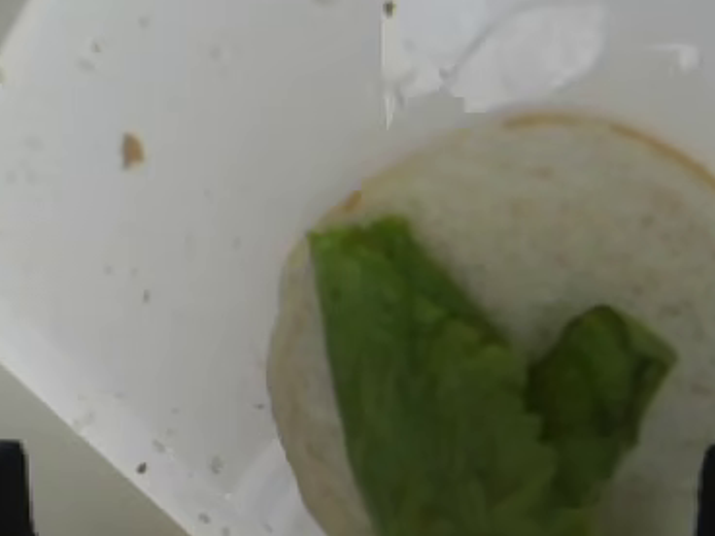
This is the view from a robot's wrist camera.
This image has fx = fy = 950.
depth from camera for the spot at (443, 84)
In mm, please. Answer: Seen from the camera, the spot at (443, 84) lies at a depth of 162 mm.
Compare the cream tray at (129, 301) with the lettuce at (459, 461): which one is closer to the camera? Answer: Of the lettuce at (459, 461) and the cream tray at (129, 301), the one nearer the lens is the lettuce.
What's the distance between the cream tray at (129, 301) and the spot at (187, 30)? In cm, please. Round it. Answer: The 3D distance between the cream tray at (129, 301) and the spot at (187, 30) comes to 6 cm.
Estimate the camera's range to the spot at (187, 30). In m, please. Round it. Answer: From the lens, the spot at (187, 30) is about 0.17 m away.
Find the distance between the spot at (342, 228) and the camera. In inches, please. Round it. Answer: From the viewpoint of this photo, the spot at (342, 228) is 6 in away.
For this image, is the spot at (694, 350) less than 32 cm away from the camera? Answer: Yes
